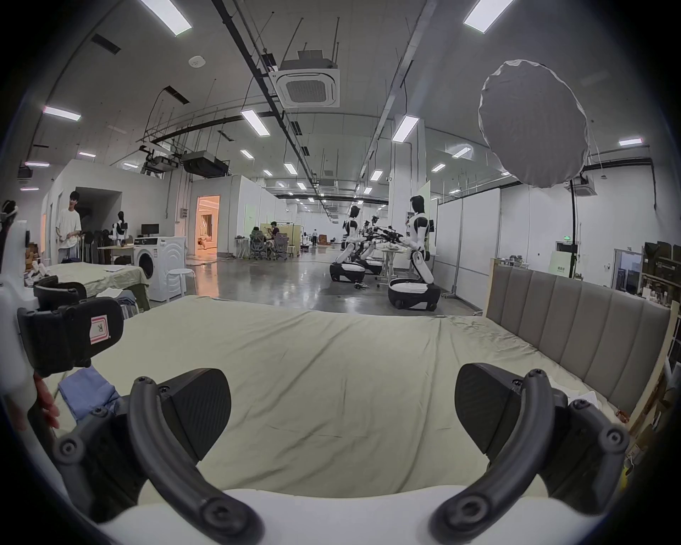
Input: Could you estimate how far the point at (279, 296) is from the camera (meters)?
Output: 3.07 m
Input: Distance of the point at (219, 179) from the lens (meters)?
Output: 6.44 m
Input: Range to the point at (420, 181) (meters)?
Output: 5.83 m
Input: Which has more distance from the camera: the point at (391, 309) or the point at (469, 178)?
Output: the point at (469, 178)
